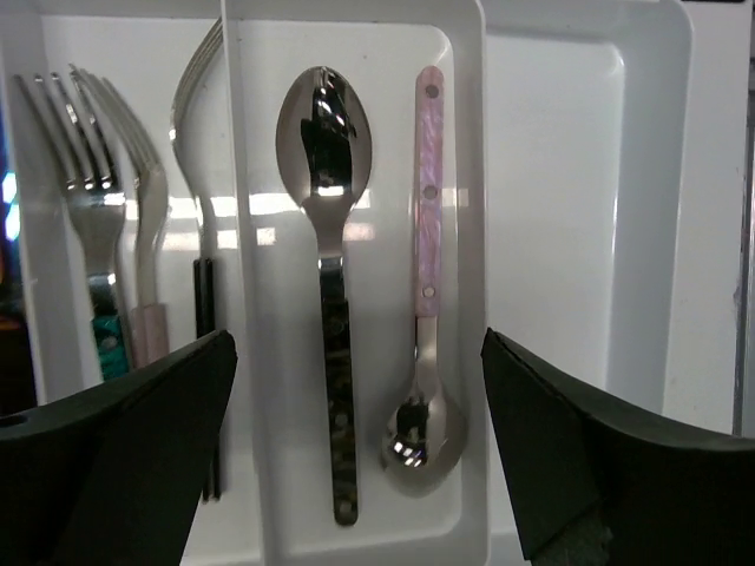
Is the robot's tool lined up with the dark-handled spoon near (332, 295), allowing 3 cm of error?
Answer: no
Quick check: fingertips to the pink-handled spoon near (426, 271), along the approach axis, how far? Report lengths in centimeters. Leave out the unit.
Answer: 6.9
Which way is the pink-handled spoon near (426, 271) from the gripper, left or right?
Answer: right
Determine if the end effector, advanced 3 cm along its pointing direction, would still be short of the dark-handled spoon near (332, 295).
Answer: yes
